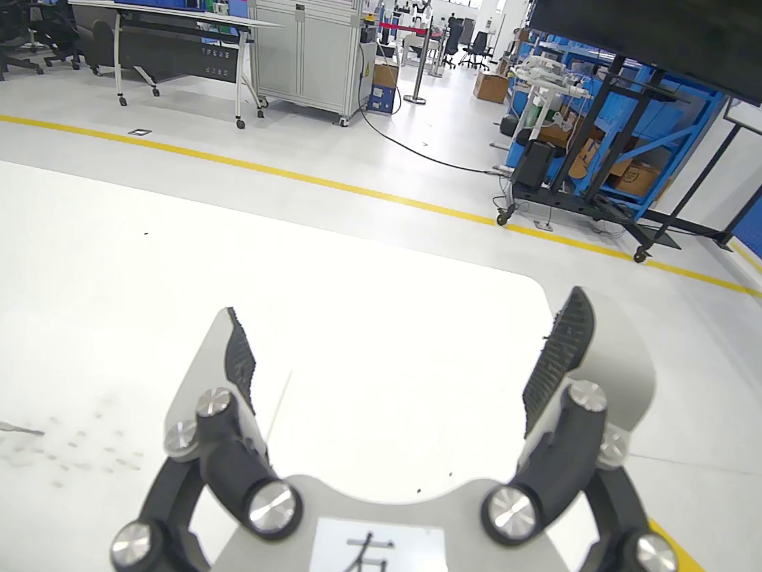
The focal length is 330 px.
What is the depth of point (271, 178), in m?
2.117
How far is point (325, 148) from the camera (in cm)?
261.5
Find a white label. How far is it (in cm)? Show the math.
Location: (362, 562)
Endpoints: (311, 558), (447, 570)
Span in the image = √((447 - 311)² + (570 - 558)²) = 137 px
Actual span ≈ 2.2 cm
Distance from the camera = focal length · actual span / span in the image = 330 · 2.2 / 137 = 5.3 cm
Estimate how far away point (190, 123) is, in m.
2.543
